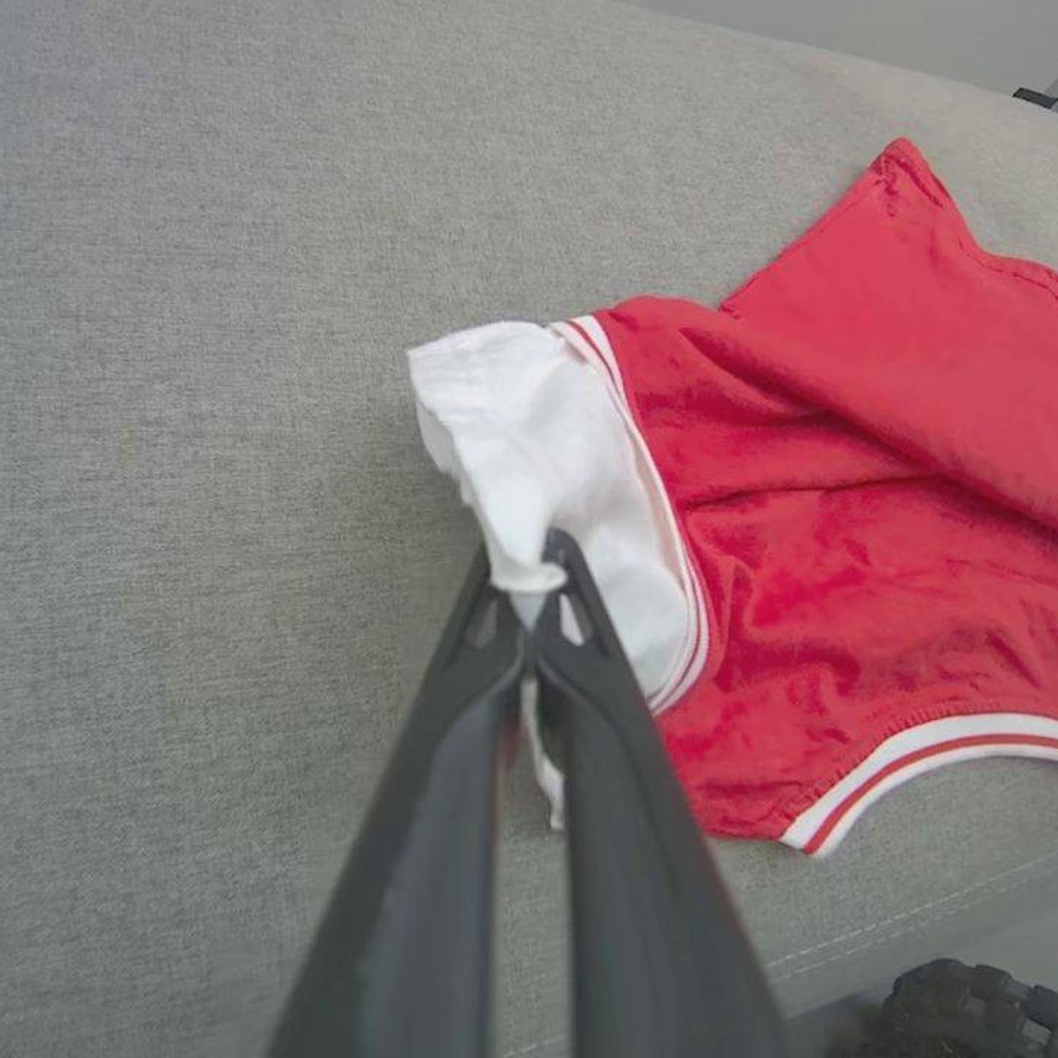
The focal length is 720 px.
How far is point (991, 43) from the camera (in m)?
0.662
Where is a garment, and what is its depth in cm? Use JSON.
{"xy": [964, 541], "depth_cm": 25.9}
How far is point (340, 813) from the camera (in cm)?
17.2
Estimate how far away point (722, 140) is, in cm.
34.3
